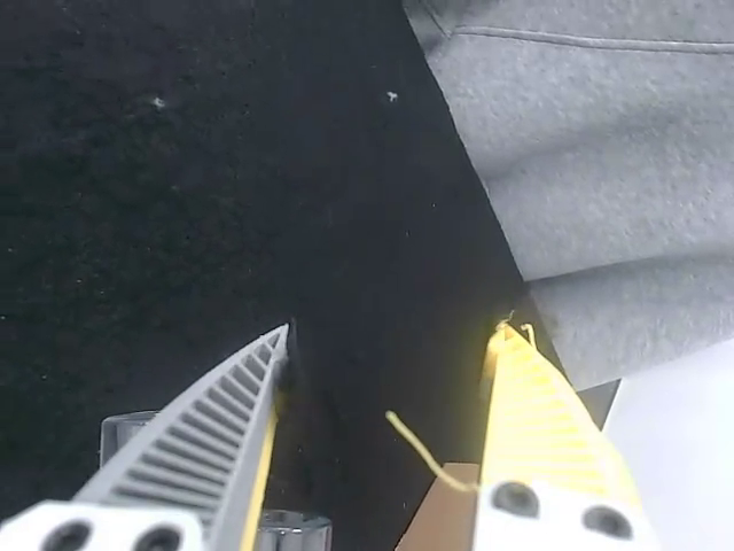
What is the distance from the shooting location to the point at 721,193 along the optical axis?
36.1 centimetres

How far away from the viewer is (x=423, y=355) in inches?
12.52

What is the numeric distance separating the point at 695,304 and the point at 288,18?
38.3 centimetres

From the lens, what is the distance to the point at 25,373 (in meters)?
0.18

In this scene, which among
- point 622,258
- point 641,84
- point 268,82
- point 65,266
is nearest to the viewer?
point 65,266

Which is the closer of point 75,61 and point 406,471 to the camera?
point 75,61

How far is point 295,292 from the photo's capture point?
26.4 centimetres

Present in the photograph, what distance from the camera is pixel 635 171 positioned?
1.287ft

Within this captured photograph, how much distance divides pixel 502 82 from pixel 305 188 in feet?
0.71

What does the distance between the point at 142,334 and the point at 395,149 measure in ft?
0.67

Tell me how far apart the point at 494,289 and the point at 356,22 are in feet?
0.69

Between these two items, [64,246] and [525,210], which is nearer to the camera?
[64,246]

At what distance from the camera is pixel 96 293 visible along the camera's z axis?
0.669 feet

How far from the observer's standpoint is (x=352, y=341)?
28.3 cm

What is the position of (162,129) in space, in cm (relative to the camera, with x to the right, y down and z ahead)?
(-8.8, -6.4, 23.8)

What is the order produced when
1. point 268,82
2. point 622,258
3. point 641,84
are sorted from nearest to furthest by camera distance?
point 268,82
point 641,84
point 622,258

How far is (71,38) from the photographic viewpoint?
0.724ft

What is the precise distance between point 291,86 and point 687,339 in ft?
1.24

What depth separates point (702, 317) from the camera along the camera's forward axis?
0.42 m

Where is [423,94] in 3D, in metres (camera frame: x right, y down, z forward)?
(0.050, -0.126, 0.379)

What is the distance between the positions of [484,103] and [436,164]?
94mm

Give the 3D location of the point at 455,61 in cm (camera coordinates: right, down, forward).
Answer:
(8.1, -16.6, 41.9)

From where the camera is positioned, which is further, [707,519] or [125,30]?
[707,519]
